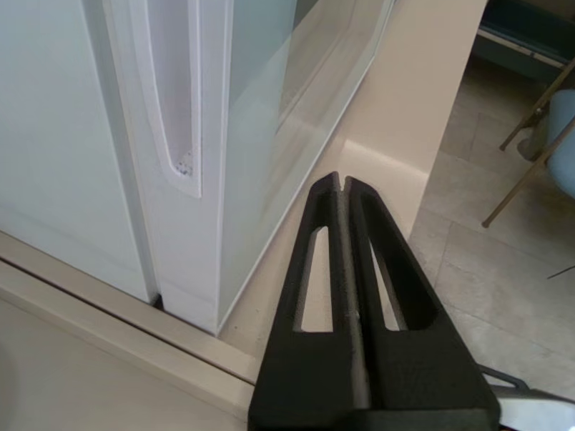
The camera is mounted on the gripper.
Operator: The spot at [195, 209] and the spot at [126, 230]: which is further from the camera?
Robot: the spot at [126, 230]
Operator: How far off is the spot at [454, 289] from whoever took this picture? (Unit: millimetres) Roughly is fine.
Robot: ~1497 millimeters
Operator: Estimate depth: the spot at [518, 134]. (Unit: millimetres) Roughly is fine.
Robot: ~2002 millimeters
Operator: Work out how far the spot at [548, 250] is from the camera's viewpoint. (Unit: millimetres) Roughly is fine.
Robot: ~1680 millimeters
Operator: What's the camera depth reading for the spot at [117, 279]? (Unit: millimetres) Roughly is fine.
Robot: ~318 millimeters
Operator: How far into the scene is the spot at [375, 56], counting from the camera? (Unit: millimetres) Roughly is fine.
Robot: ~542 millimeters
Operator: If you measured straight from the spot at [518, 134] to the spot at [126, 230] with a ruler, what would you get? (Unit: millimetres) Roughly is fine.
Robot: ~2098 millimeters
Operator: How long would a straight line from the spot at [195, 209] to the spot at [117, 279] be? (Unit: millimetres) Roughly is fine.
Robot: ~136 millimeters
